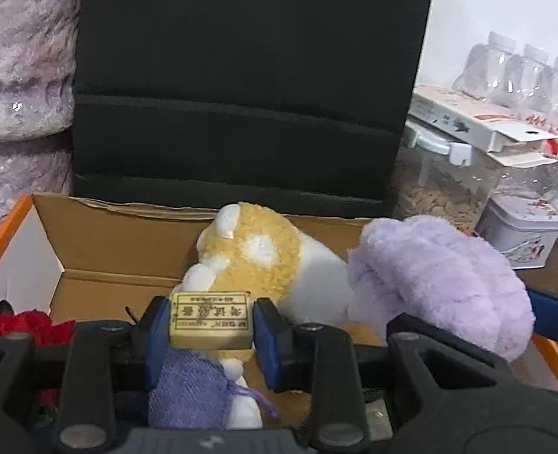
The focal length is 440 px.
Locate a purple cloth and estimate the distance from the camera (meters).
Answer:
(193,388), 0.222 meters

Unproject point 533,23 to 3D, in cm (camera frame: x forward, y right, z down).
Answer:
(43.0, 32.2, -23.7)

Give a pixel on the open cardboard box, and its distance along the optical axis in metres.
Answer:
(104, 242), 0.291 metres

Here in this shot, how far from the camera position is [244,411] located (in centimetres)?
22.6

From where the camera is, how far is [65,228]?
27.9cm

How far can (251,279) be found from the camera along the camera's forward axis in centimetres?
24.2

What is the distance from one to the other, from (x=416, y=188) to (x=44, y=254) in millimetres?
303

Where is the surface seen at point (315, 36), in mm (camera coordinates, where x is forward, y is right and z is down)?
(292, 29, -134)

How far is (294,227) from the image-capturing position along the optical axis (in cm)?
30.5

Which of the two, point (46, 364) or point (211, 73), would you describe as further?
point (211, 73)

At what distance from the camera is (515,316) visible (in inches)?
5.78

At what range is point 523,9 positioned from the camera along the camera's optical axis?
1.375 ft

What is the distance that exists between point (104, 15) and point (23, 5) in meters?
0.06

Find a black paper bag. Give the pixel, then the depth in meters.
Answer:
[251, 44], 0.290 meters

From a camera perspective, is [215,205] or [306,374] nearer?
[306,374]

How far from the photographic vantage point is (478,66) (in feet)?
1.44

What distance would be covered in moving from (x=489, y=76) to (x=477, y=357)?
0.44 metres

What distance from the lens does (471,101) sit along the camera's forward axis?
15.89 inches

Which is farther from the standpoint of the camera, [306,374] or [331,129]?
[331,129]

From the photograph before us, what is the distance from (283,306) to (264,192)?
0.11m
